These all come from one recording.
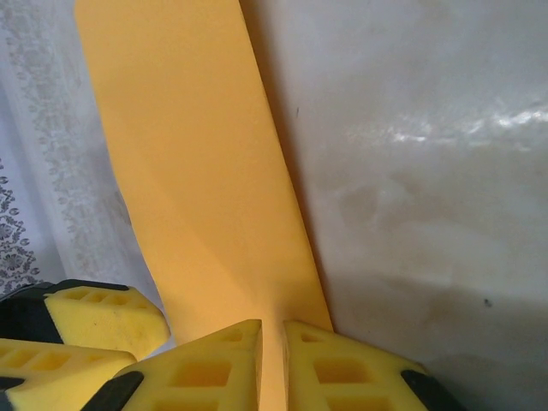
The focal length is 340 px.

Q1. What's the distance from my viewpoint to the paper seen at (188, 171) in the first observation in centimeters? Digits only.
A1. 10.8

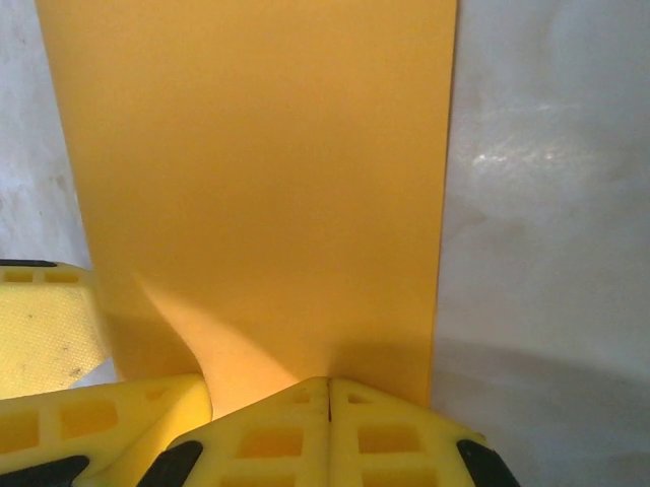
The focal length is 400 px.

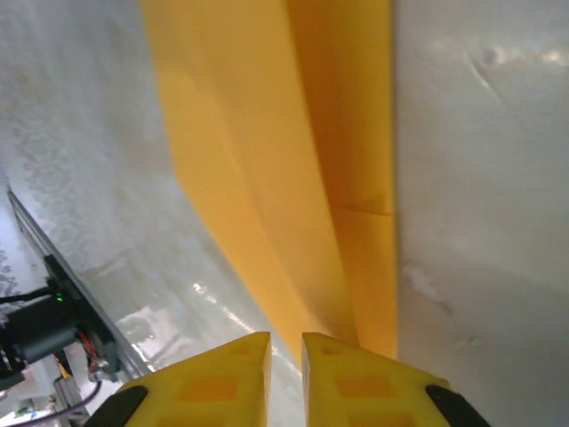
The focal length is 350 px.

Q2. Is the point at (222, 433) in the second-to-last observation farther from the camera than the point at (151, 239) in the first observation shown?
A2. No.

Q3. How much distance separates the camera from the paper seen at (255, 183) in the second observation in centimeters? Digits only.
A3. 8.8

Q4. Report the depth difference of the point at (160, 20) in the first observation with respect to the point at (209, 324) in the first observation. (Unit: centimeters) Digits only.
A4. -3.6

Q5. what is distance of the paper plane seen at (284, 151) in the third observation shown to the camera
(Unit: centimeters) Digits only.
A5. 9.1

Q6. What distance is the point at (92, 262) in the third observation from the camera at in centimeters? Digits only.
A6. 30.5

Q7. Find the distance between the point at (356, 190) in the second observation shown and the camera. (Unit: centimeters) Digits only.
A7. 7.5

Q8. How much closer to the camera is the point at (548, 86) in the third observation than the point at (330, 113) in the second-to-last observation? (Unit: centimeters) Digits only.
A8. 2.2

